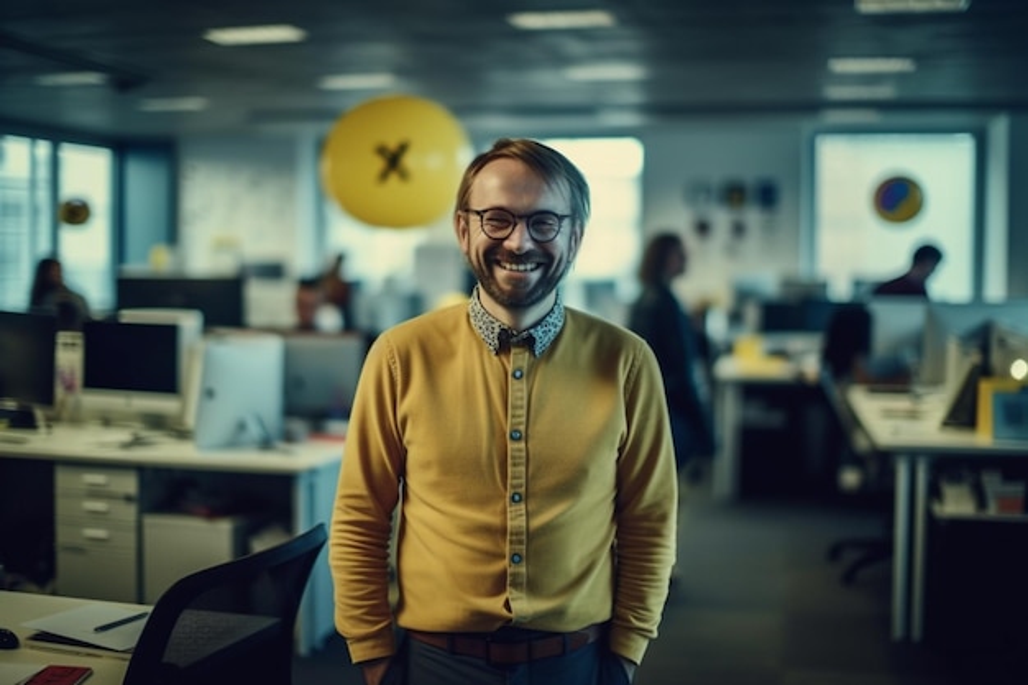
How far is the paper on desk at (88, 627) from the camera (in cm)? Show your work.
Endpoints: (27, 623), (138, 640)
True size ≈ 21.1 cm
Size in the image = √((138 - 27)² + (640 - 623)²) = 112 px
Focal length ≈ 1150 px
Distance from the camera = focal length · true size / size in the image = 1150 · 21.1 / 112 = 216.7 cm
